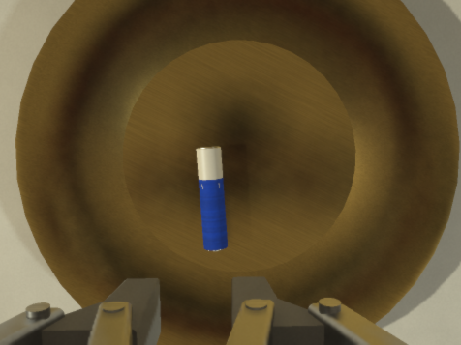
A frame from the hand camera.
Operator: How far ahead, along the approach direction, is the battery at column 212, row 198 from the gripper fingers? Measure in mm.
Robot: 75 mm
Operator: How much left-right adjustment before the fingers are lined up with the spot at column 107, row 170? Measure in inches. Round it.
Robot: 2 in left
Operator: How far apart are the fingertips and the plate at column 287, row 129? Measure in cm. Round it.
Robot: 10 cm
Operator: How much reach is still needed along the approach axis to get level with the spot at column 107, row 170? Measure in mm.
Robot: 84 mm
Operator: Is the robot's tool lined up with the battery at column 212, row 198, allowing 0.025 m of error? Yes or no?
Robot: yes
